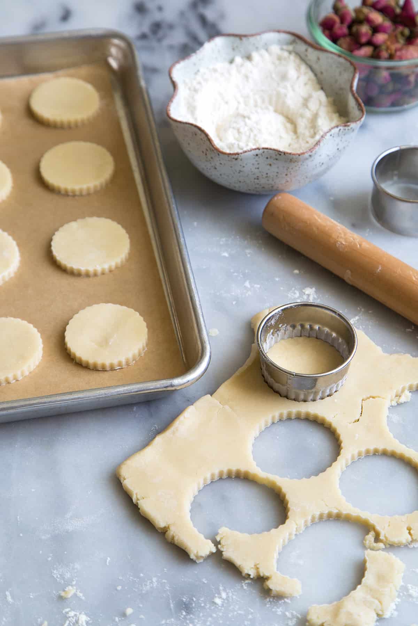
The breadth of the white speckled ceramic bowl at pixel [261, 158] is about 144 millimetres.
In reality, the round shortbread dough cookie at pixel [106, 337] is 57 millimetres wide.
The width of the round metal cookie cutter at pixel [305, 327] is 67 millimetres.
